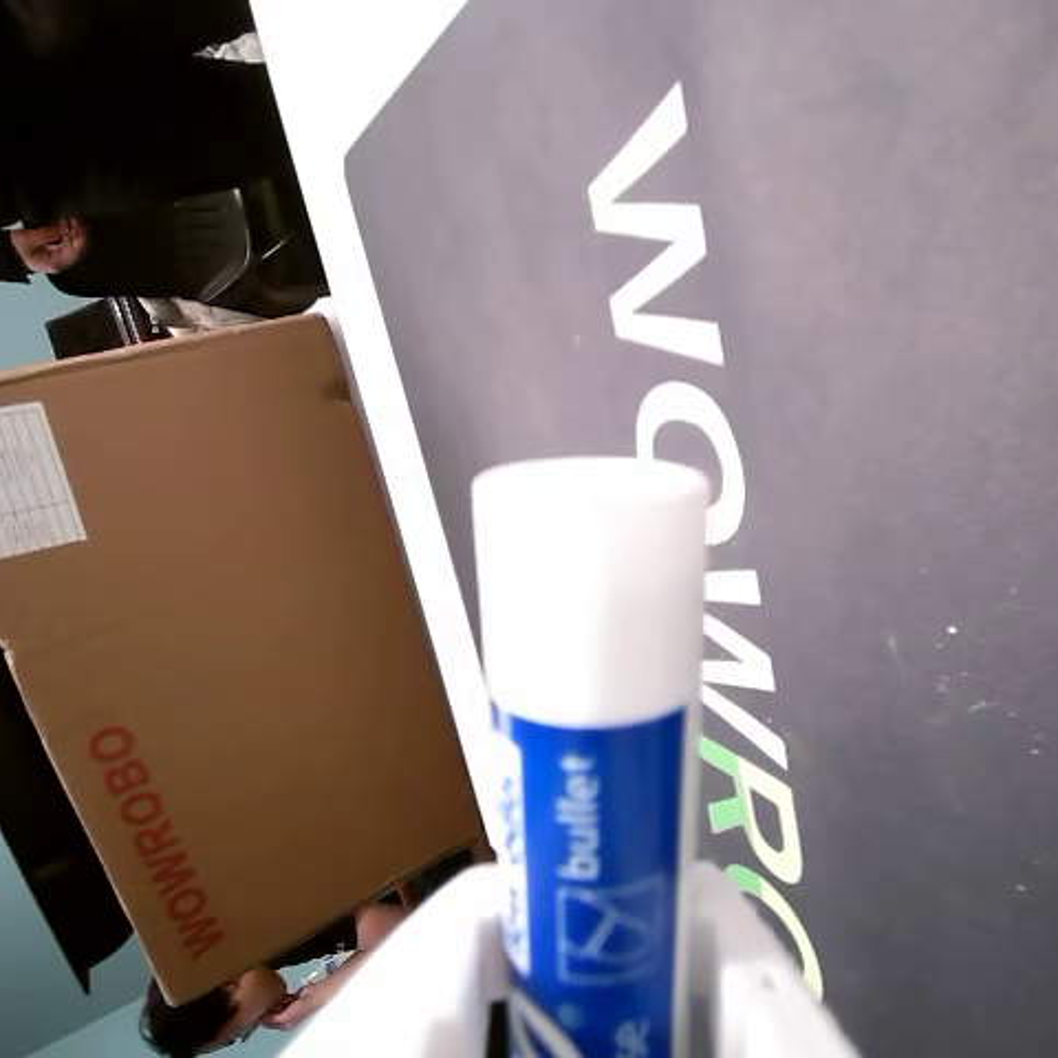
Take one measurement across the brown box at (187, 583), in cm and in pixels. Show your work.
True size ≈ 39.6 cm
Edge pixels: (111, 353), (306, 937)
Size in pixels = √((306 - 111)² + (937 - 353)²) = 616 px
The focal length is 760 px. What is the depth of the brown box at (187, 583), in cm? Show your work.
Distance = focal length × true size / size in pixels = 760 × 39.6 / 616 = 48.9 cm
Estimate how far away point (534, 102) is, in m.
0.180
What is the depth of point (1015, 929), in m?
0.136
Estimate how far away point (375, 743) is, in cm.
53.3
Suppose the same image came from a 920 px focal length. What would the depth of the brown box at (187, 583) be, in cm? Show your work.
Distance = focal length × true size / size in pixels = 920 × 39.6 / 616 = 59.1 cm
